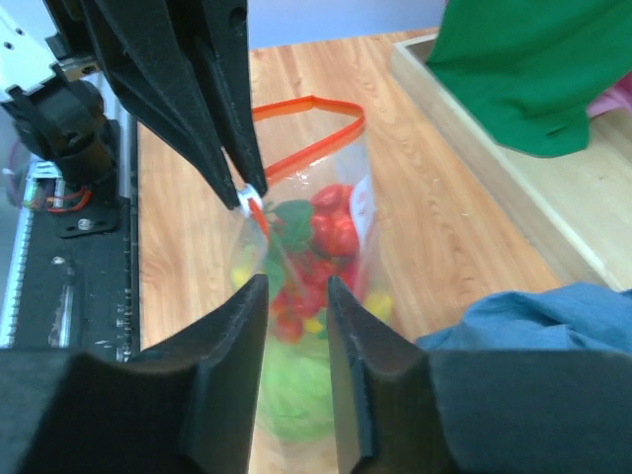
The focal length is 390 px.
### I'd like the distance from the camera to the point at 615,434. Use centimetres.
Roughly 2.9 cm.

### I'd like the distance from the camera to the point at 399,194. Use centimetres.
Roughly 51.7 cm.

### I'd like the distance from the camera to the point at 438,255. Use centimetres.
Roughly 46.6 cm.

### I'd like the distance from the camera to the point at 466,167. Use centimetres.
Roughly 54.5 cm.

